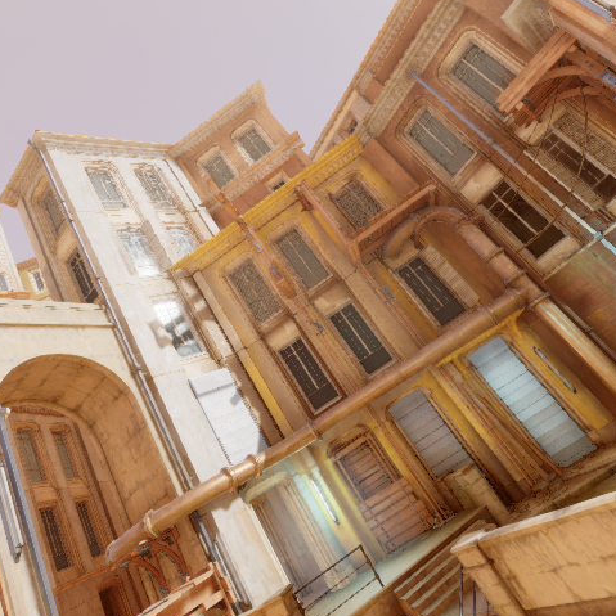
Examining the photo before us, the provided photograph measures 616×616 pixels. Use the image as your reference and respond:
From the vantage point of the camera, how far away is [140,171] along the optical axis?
19471mm

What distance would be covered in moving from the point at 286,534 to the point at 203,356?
22.1 feet

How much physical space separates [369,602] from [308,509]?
369 cm

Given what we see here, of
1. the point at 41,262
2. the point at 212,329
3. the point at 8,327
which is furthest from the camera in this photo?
the point at 41,262

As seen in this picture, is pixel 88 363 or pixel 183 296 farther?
pixel 183 296

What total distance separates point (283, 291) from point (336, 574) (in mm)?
8807

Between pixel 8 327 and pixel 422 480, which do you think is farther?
pixel 422 480

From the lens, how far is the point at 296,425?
46.3 feet

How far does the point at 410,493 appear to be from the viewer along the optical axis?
13.1m

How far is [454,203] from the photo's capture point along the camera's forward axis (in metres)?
14.4

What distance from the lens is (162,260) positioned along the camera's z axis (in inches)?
641

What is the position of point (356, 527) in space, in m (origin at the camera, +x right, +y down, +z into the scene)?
(1.44, 6.74, 12.85)

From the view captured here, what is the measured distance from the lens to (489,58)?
43.8ft

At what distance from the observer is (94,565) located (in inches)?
687

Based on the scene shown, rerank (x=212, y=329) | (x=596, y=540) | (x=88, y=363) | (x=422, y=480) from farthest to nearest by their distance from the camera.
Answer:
(x=212, y=329), (x=422, y=480), (x=88, y=363), (x=596, y=540)

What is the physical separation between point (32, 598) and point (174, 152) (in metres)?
19.5

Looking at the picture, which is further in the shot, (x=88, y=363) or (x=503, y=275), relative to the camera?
(x=503, y=275)

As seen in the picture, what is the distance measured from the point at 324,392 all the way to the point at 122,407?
675cm

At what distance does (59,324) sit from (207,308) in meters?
5.37

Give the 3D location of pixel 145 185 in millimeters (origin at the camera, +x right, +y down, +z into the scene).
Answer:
(-7715, -5785, 18805)

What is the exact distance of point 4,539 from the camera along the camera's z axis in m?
6.60

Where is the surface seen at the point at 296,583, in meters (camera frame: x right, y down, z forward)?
(-0.44, 9.12, 13.73)

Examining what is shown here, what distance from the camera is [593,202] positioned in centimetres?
1186
